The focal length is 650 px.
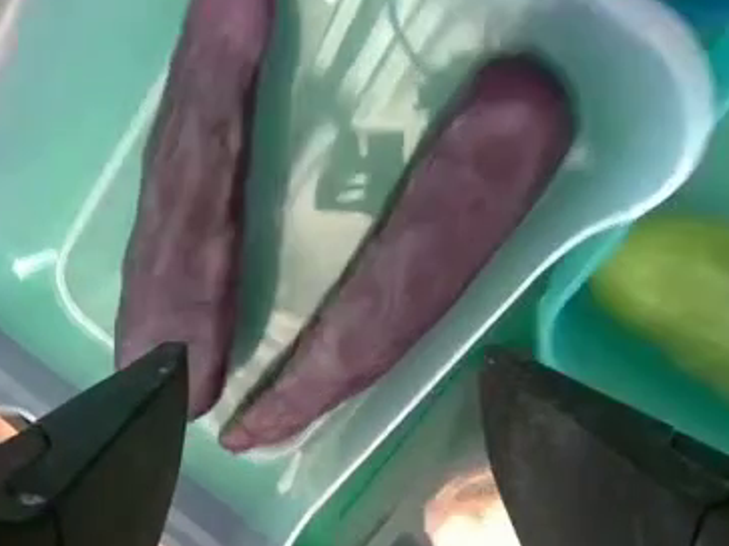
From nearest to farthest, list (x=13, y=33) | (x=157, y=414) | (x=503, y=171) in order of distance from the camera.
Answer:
(x=157, y=414), (x=503, y=171), (x=13, y=33)

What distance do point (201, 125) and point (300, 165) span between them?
41 millimetres

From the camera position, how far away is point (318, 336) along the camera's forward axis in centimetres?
19.4

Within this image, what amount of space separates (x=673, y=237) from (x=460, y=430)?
81mm

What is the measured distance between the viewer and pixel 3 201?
248mm

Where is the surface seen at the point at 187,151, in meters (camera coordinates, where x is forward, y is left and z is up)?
(0.186, 0.052, 0.036)

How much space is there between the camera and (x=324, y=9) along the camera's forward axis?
20.0 cm

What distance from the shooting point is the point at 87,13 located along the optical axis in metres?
0.220

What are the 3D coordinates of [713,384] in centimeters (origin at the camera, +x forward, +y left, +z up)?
(20.0, -9.9, -3.2)

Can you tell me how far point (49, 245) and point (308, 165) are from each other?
0.118 m

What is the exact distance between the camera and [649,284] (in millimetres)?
191

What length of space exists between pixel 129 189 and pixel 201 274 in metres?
0.063

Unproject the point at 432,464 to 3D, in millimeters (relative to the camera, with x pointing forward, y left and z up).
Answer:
(209, -20, -60)

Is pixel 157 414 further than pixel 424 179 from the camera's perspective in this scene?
No

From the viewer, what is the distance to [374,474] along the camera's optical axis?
22.6cm

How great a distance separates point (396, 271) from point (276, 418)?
0.065 m

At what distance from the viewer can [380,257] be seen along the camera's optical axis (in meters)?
0.179

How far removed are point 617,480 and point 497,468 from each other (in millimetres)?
32

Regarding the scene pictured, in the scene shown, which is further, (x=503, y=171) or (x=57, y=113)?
(x=57, y=113)

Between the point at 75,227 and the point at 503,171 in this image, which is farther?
the point at 75,227

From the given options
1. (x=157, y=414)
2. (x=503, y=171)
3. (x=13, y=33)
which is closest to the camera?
(x=157, y=414)

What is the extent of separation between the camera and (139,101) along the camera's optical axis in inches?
8.92

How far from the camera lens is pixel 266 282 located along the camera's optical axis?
0.748 feet
